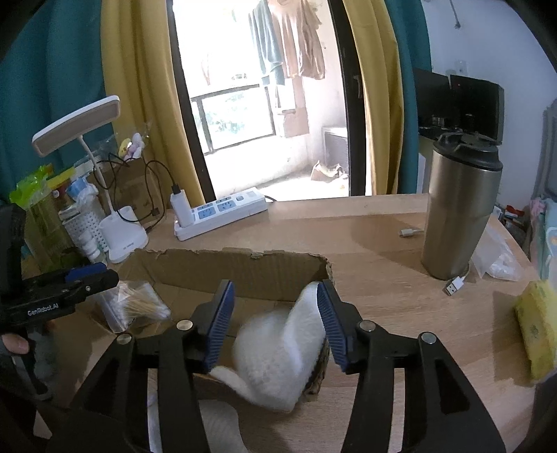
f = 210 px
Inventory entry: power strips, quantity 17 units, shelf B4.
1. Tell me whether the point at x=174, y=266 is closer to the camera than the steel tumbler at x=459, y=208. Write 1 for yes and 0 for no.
0
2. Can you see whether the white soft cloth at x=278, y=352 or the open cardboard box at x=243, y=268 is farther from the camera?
the open cardboard box
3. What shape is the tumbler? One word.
Cylindrical
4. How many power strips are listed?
The entry lists 17 units.
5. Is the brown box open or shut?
Open at the top
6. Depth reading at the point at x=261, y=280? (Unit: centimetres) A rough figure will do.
approx. 23 cm
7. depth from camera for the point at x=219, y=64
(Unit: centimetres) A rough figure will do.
approx. 151 cm
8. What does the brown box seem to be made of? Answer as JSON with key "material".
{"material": "cardboard"}
